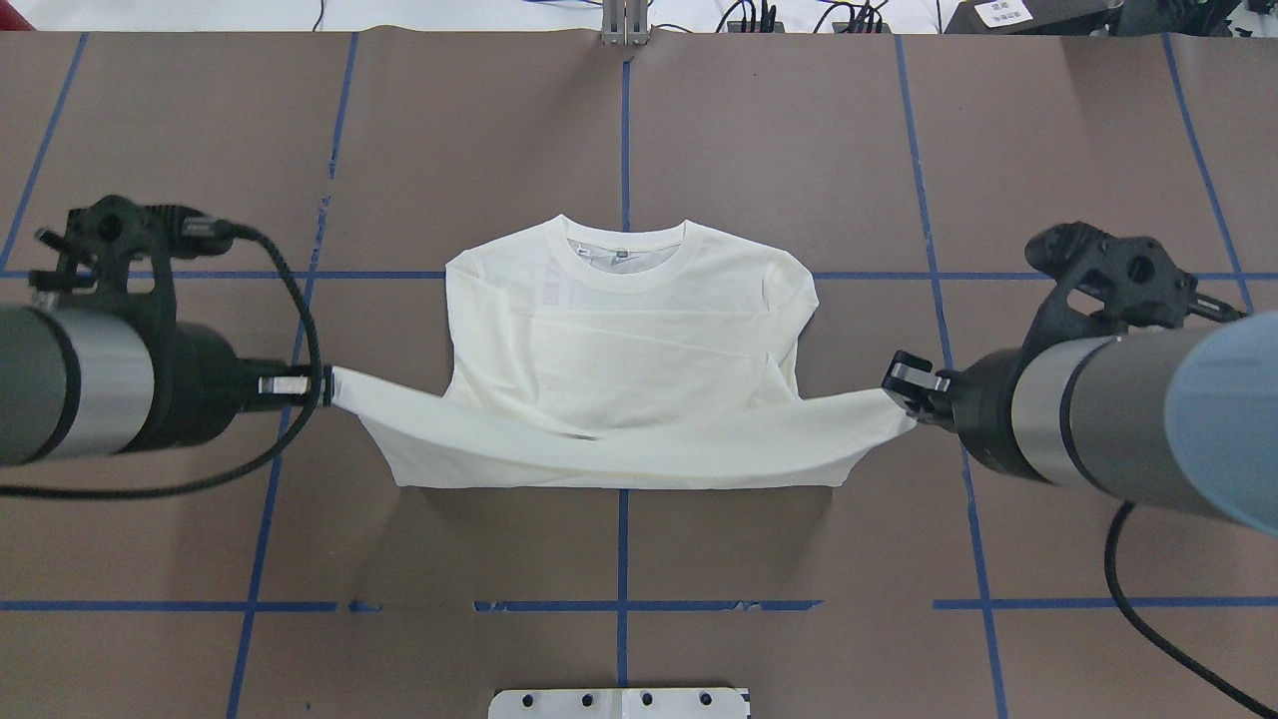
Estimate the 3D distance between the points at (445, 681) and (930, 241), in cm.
79.0
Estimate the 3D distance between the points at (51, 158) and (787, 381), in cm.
101.9
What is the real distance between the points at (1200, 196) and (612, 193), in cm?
79.7
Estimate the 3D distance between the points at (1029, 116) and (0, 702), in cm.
141.5
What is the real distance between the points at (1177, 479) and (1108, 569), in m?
0.65
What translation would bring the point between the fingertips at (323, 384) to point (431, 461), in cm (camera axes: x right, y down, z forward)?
3.1, 8.4, 16.9
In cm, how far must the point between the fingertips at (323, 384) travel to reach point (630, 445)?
26.4
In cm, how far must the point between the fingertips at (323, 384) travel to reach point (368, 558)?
31.3
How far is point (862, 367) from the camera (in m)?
0.86
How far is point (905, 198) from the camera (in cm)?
94.0
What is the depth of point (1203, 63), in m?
1.03
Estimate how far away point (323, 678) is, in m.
0.73
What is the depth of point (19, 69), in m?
0.99
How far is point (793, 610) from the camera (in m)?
0.76
